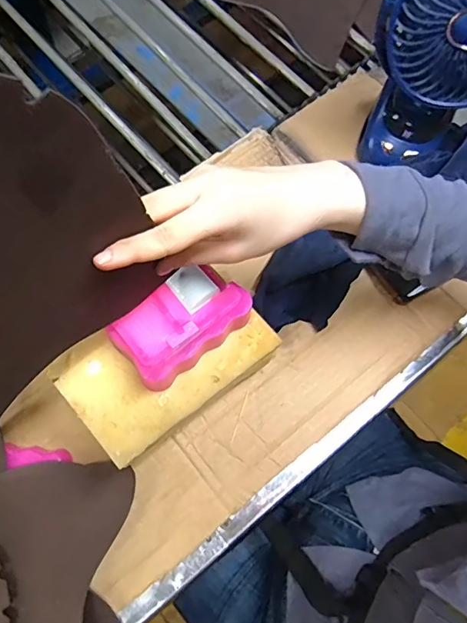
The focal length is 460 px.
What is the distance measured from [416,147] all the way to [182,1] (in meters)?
0.414

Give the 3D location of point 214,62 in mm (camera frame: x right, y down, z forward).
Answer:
(-33, -350, 664)

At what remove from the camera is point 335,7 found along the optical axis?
0.675 metres

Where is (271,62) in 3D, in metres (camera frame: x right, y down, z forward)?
(0.047, -0.338, 0.651)

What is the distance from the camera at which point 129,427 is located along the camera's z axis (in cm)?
36.4

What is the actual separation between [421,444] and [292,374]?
0.700 ft

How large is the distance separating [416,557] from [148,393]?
9.75 inches

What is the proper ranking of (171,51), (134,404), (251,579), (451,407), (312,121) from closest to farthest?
(134,404) → (251,579) → (312,121) → (171,51) → (451,407)

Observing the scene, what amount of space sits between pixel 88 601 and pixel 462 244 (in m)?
0.432

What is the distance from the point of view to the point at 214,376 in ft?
1.262

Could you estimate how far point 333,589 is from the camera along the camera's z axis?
41.9 cm

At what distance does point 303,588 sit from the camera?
43.6cm

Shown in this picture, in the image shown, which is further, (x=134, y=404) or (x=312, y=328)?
(x=312, y=328)

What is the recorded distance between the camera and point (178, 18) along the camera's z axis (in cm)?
66.1

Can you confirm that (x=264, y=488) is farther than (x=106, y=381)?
Yes

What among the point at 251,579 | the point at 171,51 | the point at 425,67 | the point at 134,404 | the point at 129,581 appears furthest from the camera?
the point at 171,51

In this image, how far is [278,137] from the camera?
22.92 inches

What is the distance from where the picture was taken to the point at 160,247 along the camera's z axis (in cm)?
26.4

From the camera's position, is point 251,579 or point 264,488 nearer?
point 264,488

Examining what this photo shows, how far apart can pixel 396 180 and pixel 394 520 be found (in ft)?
0.990

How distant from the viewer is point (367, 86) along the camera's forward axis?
0.605m

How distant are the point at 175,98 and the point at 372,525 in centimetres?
62.2

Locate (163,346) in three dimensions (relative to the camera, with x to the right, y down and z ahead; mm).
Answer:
(-57, 28, 353)
